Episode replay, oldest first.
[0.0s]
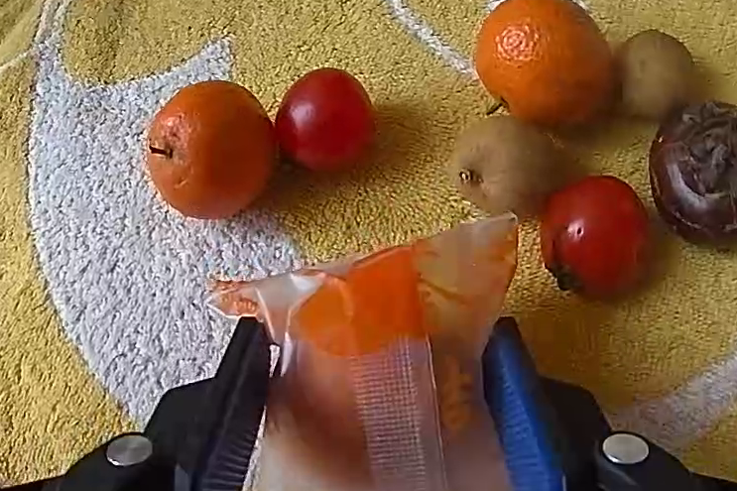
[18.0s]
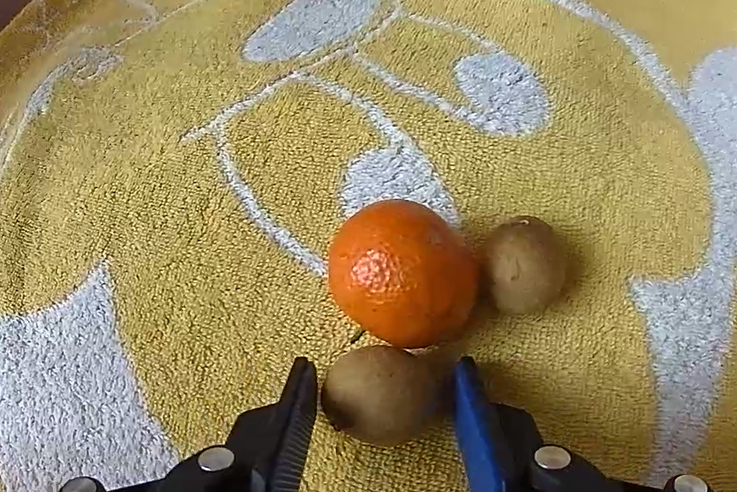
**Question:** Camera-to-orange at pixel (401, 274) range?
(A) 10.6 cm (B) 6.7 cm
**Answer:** (A)

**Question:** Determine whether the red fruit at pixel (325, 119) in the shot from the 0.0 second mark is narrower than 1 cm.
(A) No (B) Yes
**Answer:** (A)

